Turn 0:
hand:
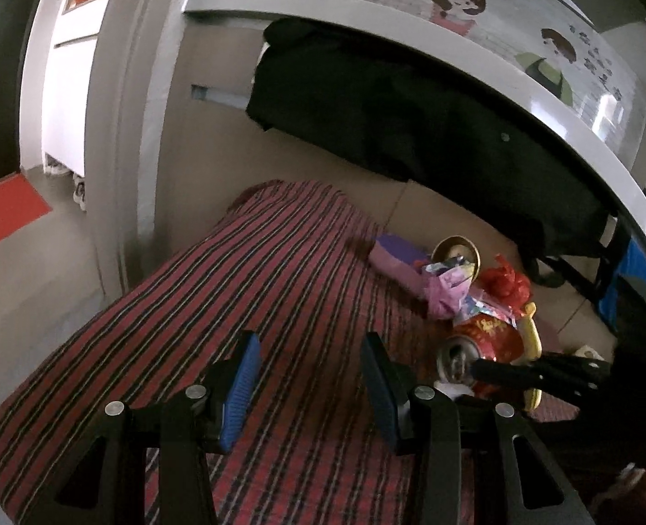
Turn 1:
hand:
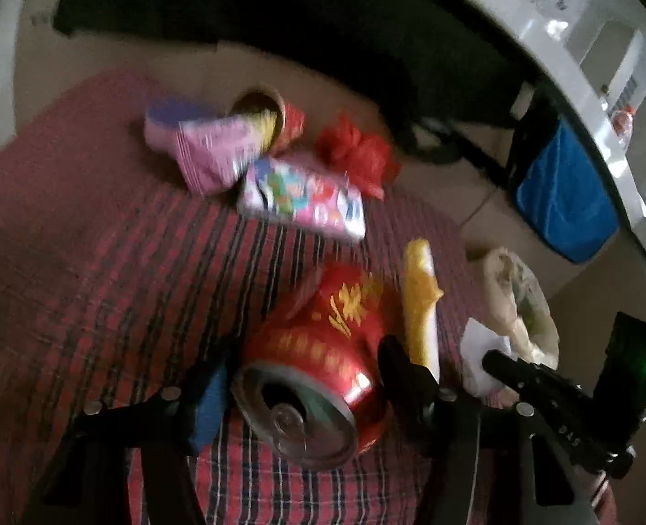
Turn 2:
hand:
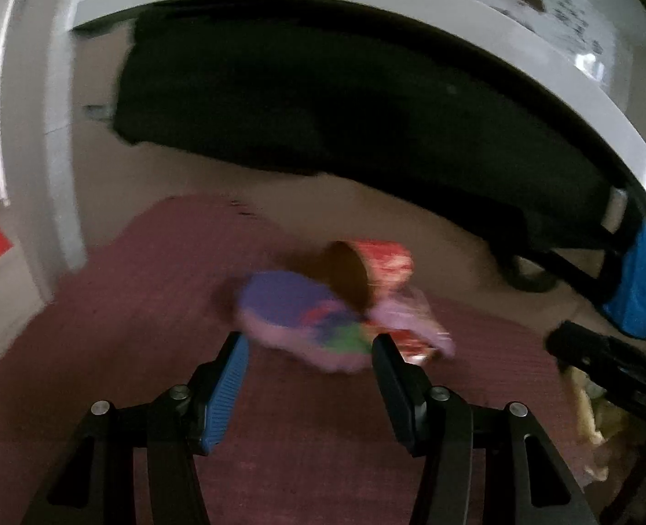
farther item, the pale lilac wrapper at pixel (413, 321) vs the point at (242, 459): pale lilac wrapper at pixel (413, 321)
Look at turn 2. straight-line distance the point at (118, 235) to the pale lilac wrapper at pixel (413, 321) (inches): 12.9
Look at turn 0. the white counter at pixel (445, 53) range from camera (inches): 10.8
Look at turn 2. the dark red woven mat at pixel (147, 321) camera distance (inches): 7.6
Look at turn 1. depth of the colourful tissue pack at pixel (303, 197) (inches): 9.0
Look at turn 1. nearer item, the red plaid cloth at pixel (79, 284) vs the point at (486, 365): red plaid cloth at pixel (79, 284)
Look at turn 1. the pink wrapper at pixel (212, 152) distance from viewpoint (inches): 7.3
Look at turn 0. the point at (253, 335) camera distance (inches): 4.4
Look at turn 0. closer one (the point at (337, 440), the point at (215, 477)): point at (215, 477)
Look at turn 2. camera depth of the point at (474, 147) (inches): 8.8
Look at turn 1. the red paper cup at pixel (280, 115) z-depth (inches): 8.9
